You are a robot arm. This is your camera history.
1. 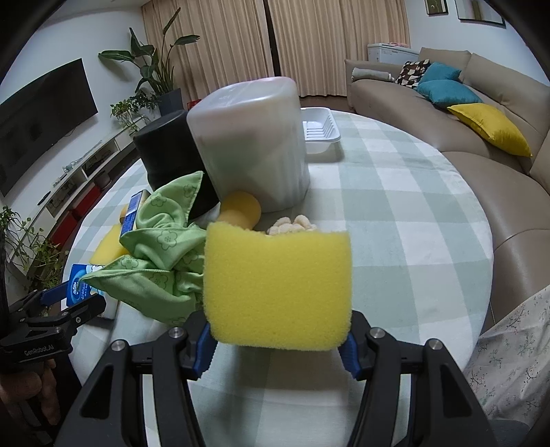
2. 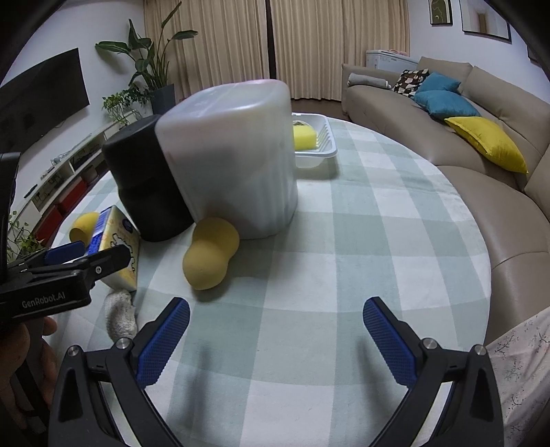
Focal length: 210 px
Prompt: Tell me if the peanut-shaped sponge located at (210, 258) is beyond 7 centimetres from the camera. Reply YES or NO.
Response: YES

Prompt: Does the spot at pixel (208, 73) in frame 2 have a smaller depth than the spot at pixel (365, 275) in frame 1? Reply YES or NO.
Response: NO

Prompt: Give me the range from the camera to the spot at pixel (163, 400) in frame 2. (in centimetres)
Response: roughly 9.8 centimetres

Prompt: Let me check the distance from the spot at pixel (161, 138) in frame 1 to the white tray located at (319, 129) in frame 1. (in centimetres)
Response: roughly 29.8 centimetres

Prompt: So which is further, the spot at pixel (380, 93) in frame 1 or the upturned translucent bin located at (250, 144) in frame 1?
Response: the spot at pixel (380, 93) in frame 1

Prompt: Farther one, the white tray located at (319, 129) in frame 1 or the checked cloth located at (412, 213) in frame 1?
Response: the white tray

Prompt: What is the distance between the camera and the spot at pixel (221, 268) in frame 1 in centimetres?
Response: roughly 8.7 centimetres

